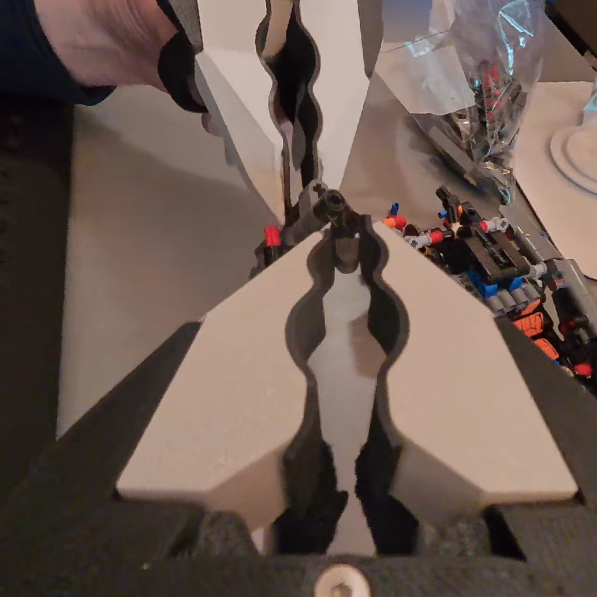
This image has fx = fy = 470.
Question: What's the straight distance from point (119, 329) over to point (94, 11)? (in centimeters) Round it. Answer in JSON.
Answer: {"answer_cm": 17}

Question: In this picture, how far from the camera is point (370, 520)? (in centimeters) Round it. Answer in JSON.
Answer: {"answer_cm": 23}

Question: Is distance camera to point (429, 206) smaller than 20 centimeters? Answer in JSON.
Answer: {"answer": false}

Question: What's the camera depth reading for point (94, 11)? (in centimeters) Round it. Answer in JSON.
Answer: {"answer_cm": 26}

